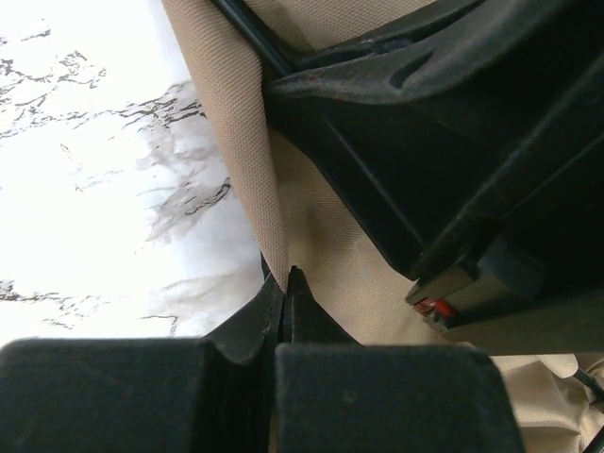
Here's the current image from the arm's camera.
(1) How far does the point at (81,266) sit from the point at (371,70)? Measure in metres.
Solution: Approximately 0.131 metres.
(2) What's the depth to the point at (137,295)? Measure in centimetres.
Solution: Roughly 15.8 centimetres.
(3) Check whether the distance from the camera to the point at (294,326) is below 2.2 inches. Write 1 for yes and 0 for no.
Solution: 0
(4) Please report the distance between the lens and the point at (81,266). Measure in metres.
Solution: Depth: 0.145 metres.
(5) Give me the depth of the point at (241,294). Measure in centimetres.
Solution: I'd estimate 17.3 centimetres.
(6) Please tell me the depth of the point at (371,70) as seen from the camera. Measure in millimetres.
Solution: About 78 millimetres.
